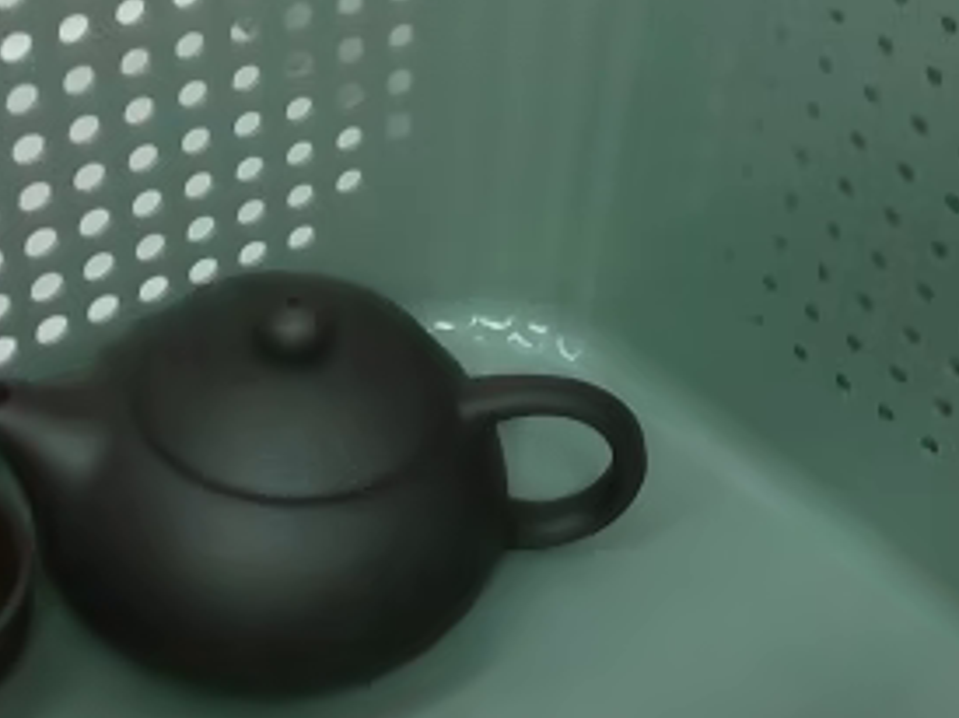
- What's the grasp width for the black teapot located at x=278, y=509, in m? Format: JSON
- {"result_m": 0.087}
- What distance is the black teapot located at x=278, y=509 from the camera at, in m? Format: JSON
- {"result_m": 0.347}
